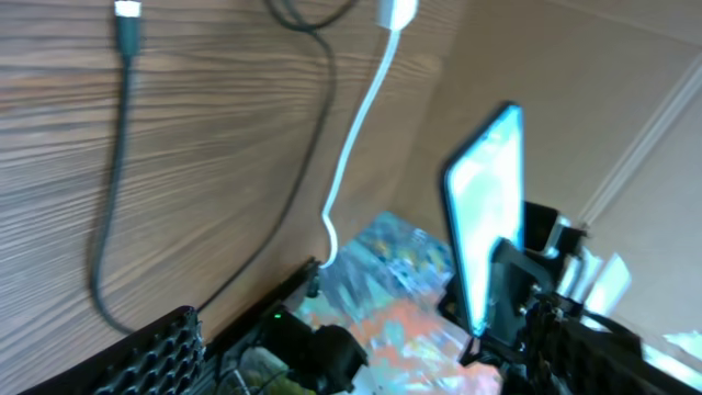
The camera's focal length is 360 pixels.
Question: Now determine: pixel <163, 130> or pixel <463, 160>, which is farther from the camera?
Answer: Pixel <163, 130>.

Question: Quick one: depth of pixel <457, 27>?
Answer: ~76.5 centimetres.

Question: How much larger is the depth of pixel <427, 200> than that of pixel <647, 130>?
Answer: ~26.5 centimetres.

